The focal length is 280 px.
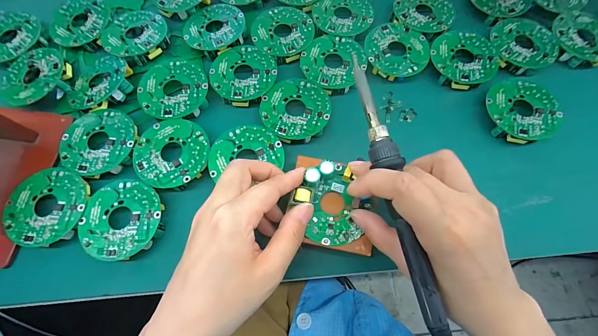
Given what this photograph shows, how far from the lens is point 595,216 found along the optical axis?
0.247 m

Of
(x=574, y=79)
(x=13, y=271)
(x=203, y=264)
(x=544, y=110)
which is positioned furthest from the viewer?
(x=574, y=79)

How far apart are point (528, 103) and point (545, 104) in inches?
0.59

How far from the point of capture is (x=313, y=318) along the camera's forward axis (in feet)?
1.201

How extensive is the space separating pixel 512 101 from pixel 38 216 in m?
0.429

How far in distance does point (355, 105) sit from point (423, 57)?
0.278 feet

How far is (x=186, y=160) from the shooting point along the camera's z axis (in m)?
0.243

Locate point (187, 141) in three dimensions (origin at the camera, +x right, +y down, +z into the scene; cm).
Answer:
(-10.1, -2.4, 25.1)

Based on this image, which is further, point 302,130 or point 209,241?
point 302,130

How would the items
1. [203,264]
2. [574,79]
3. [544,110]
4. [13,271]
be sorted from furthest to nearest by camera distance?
[574,79], [544,110], [13,271], [203,264]

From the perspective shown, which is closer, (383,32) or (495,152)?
(495,152)

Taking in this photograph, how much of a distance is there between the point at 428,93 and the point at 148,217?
0.283 meters

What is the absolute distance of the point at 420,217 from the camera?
0.512ft

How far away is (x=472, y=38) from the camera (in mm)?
285

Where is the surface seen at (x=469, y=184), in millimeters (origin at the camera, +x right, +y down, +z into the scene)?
(108, 10, 177)

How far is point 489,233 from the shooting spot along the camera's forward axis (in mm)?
160

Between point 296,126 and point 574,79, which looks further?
point 574,79

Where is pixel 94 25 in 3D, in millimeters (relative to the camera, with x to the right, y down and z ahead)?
(-213, -149, 289)

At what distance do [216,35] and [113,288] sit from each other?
26.5 centimetres

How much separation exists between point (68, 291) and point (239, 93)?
0.235 meters

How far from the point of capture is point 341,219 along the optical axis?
0.721 ft

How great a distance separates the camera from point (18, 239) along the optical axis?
0.221 metres

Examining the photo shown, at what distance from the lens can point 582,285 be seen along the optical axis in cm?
91.0
